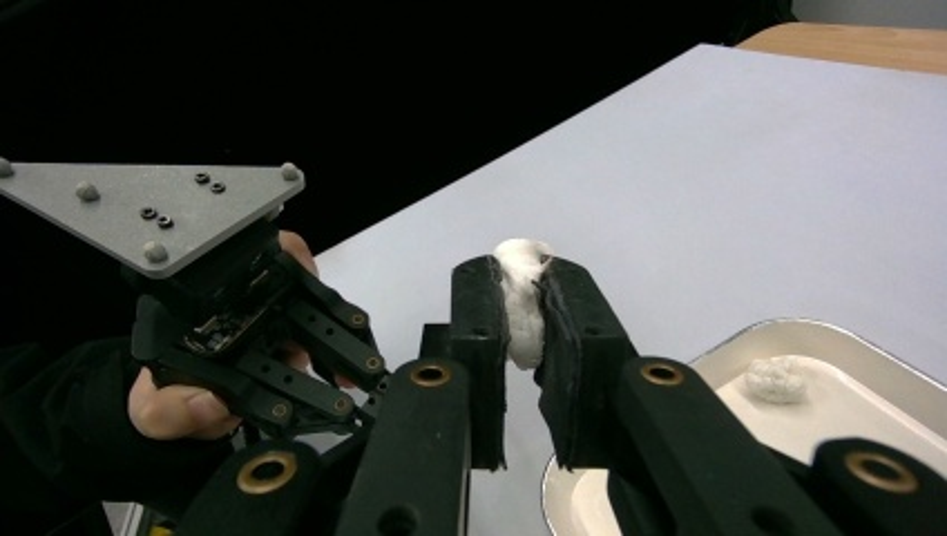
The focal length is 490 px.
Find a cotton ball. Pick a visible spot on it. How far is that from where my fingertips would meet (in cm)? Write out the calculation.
Where the fingertips would meet: at (511, 295), depth ≈ 11.2 cm
Cotton ball: at (773, 385), depth ≈ 20.0 cm
Forward = object depth − fingertip depth = 20.0 − 11.2 = 8.8 cm
Right of the fingertips ≈ 11.6 cm
Down from the fingertips ≈ 4.2 cm
Straight-line distance = √(forward² + right² + down²) = √(8.8² + 11.6² + 4.2²) = 15.2 cm
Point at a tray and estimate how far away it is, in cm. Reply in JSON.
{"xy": [872, 398], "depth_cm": 19.3}
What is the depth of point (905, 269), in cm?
23.2
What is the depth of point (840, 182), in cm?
29.1
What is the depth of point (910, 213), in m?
0.255
